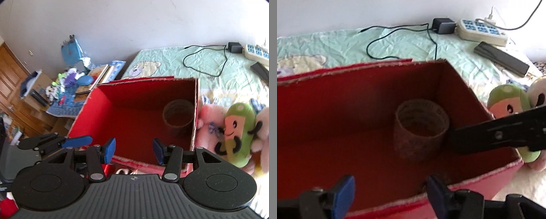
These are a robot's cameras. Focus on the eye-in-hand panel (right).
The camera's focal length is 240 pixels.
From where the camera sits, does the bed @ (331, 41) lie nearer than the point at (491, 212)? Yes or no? no
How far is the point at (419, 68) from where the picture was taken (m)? 0.322 meters
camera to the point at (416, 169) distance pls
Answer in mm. 333 millimeters
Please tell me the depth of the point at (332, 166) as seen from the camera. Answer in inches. 12.5 inches
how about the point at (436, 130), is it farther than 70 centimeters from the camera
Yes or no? no
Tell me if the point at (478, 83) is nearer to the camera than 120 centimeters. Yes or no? yes
